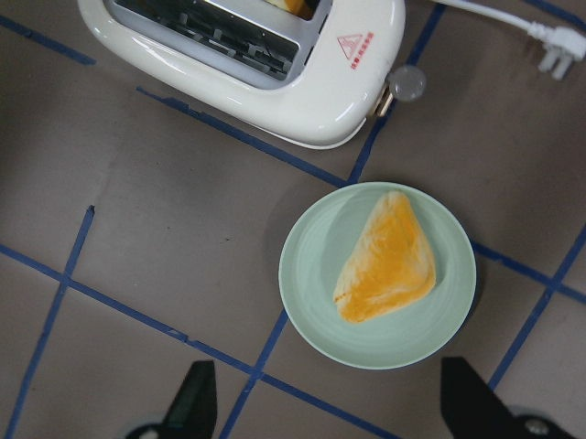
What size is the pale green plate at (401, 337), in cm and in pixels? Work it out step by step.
True size ~ 20.0 cm
Edges: (279, 275), (475, 275)
Size in pixels = 475 - 279 = 196 px
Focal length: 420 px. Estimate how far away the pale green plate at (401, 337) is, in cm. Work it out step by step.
Depth = focal length * true size / size in pixels = 420 * 20.0 / 196 = 42.9 cm
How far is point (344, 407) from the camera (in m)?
0.482
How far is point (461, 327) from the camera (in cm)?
45.7
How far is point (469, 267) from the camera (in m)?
0.430
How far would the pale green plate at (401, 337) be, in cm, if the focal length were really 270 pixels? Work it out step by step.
Depth = focal length * true size / size in pixels = 270 * 20.0 / 196 = 27.6 cm
